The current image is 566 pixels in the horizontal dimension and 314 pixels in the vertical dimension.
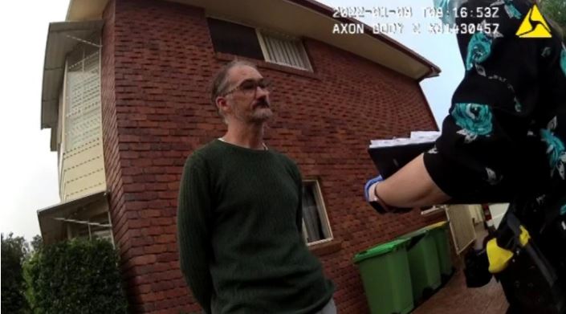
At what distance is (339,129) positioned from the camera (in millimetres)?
7211

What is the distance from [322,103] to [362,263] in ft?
9.54

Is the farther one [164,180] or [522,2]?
[164,180]

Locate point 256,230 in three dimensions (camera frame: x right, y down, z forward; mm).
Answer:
(-104, 290, 1606)

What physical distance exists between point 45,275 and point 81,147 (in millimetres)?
2366

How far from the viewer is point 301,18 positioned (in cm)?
740

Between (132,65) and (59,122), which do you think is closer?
(132,65)

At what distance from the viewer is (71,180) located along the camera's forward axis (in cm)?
604

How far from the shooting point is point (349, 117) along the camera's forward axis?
24.9 feet

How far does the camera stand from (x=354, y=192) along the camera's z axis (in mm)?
6871

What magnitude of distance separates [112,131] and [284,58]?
3545 mm

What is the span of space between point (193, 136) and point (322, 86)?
10.2 feet

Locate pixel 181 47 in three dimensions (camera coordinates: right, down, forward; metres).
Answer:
(-1.43, -1.54, 5.77)

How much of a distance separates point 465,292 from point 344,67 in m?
4.70

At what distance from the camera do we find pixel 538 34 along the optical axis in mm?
768

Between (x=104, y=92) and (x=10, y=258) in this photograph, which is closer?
(x=104, y=92)

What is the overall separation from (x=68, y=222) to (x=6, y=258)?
8.93 ft

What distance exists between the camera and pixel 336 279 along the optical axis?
5.85 meters

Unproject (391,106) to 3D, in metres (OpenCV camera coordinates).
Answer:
(2.42, -1.13, 9.13)

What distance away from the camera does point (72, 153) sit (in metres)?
6.04

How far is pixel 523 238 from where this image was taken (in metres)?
0.76

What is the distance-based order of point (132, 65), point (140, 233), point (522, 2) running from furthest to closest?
point (132, 65) → point (140, 233) → point (522, 2)

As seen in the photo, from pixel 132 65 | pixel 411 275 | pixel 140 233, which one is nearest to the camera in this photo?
pixel 140 233
